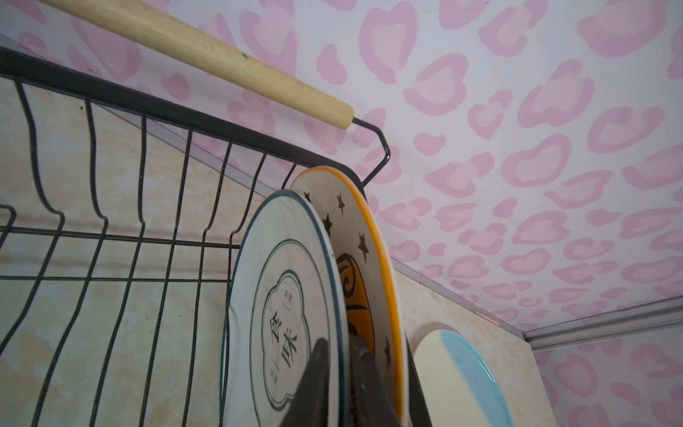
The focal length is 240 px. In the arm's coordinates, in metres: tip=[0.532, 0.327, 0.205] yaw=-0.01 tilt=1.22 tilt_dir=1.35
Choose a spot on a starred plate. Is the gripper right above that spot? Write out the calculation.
Starred plate: at (354, 228)
Spot straight below the gripper: (245, 392)
Error right in the picture: about 0.000 m
Error up in the picture: about 0.045 m
Picture right, in the arm's axes = (cos(yaw), sin(yaw)) = (cos(-0.01), sin(-0.01)) = (1.000, -0.010)
Picture up, in the arm's axes = (-sin(yaw), cos(yaw)) = (0.010, 1.000)
Move = error right * picture right + error up * picture up = 0.000 * (1.000, -0.010) + 0.045 * (0.010, 1.000) = (0.000, 0.045) m
New position = tip + move = (0.532, 0.327) + (0.000, 0.045) = (0.532, 0.372) m
Distance to move = sqrt(0.000^2 + 0.045^2) = 0.045 m
Lined up (within 0.02 m)? 0.045 >= 0.02, so no
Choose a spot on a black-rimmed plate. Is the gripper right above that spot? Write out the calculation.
Black-rimmed plate: at (281, 314)
Spot straight below the gripper: (245, 392)
Error right in the picture: about 0.000 m
Error up in the picture: about 0.037 m
Picture right, in the arm's axes = (cos(yaw), sin(yaw)) = (cos(-0.01), sin(-0.01)) = (1.000, -0.010)
Picture up, in the arm's axes = (-sin(yaw), cos(yaw)) = (0.010, 1.000)
Move = error right * picture right + error up * picture up = 0.000 * (1.000, -0.010) + 0.037 * (0.010, 1.000) = (0.000, 0.037) m
New position = tip + move = (0.532, 0.327) + (0.000, 0.037) = (0.532, 0.364) m
Distance to move = sqrt(0.000^2 + 0.037^2) = 0.037 m
Lined up (within 0.02 m)? 0.037 >= 0.02, so no
